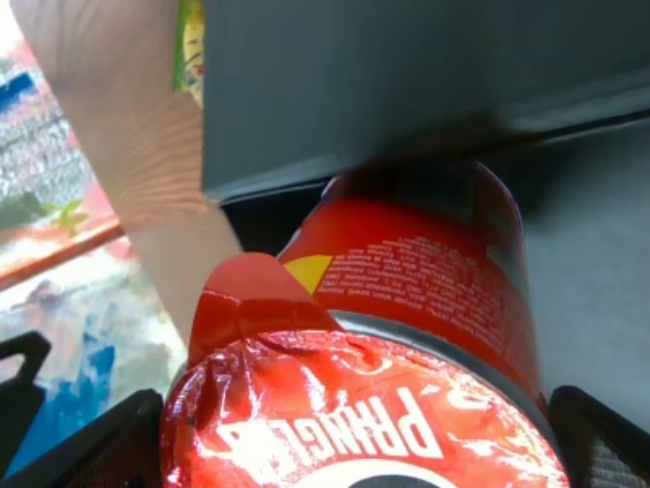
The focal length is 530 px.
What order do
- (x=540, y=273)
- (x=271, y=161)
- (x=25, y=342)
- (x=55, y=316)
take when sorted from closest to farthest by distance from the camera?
(x=271, y=161)
(x=540, y=273)
(x=25, y=342)
(x=55, y=316)

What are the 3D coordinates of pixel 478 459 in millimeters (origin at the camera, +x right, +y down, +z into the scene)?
(24, 33, 80)

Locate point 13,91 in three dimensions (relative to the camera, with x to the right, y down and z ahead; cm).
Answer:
(-56.1, -27.6, 96.6)

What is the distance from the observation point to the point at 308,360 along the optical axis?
0.263 feet

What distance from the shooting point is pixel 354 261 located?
9.4 cm

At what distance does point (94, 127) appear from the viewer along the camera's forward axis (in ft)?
2.19

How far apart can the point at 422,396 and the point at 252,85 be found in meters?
0.12

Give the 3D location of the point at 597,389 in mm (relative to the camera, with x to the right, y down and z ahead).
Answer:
(101, 54, 191)

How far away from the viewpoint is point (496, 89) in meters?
0.09

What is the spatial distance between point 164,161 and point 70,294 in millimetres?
664

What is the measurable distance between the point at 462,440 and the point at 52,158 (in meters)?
1.09

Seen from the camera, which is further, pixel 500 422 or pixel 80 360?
pixel 80 360

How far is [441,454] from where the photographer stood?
3.21 inches

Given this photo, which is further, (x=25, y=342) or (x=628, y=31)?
(x=25, y=342)

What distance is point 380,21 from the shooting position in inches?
4.56

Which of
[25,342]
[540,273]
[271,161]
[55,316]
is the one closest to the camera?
[271,161]

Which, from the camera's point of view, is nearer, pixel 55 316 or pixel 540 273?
pixel 540 273

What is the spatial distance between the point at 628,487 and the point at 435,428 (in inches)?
1.04

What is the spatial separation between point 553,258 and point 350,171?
3.60 inches

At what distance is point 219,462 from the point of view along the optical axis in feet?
0.30

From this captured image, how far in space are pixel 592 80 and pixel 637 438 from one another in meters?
0.05

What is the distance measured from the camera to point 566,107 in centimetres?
8.1

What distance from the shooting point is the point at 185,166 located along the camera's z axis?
1.484 feet
